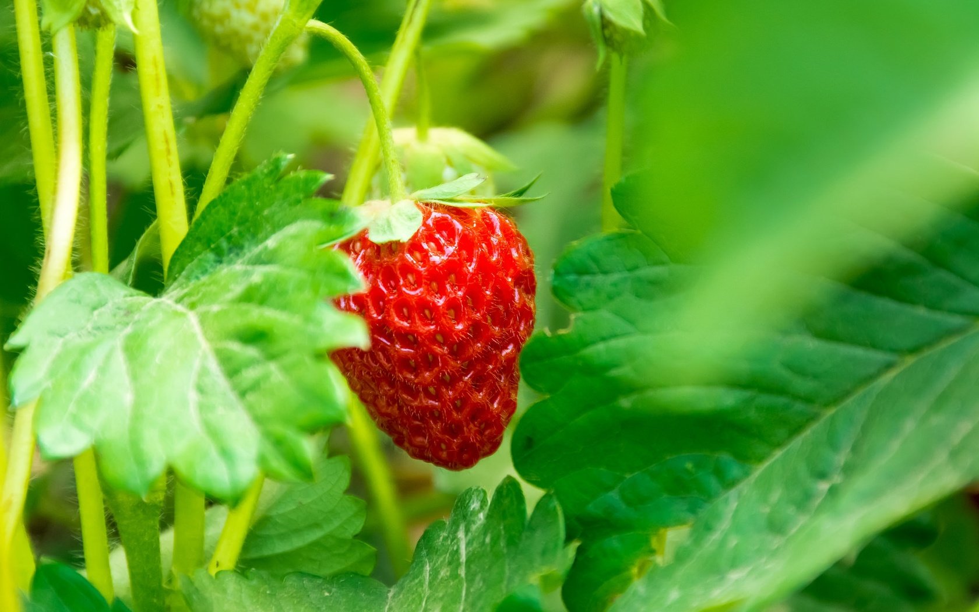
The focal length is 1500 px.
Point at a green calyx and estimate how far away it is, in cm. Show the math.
Position in the image: (443, 194)
Edge pixels: (362, 223), (535, 182)
Size in the image = √((535 - 362)² + (223 - 182)²) = 178 px
Physical size ≈ 2.2 cm
Depth = focal length · physical size / size in the image = 1500 · 2.2 / 178 = 18.5 cm
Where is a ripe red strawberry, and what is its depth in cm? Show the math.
Position in the image: (443, 332)
Edge pixels: (431, 461), (454, 208)
Size in the image = √((454 - 431)² + (461 - 208)²) = 254 px
Physical size ≈ 3.2 cm
Depth = focal length · physical size / size in the image = 1500 · 3.2 / 254 = 18.9 cm
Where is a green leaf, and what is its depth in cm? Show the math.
Position in the image: (205, 348)
Edge pixels: (44, 453), (355, 224)
Size in the image = √((355 - 44)² + (453 - 224)²) = 386 px
Physical size ≈ 3.9 cm
Depth = focal length · physical size / size in the image = 1500 · 3.9 / 386 = 15.2 cm
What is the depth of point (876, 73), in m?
0.09
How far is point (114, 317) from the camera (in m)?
0.16
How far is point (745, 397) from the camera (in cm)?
18.0
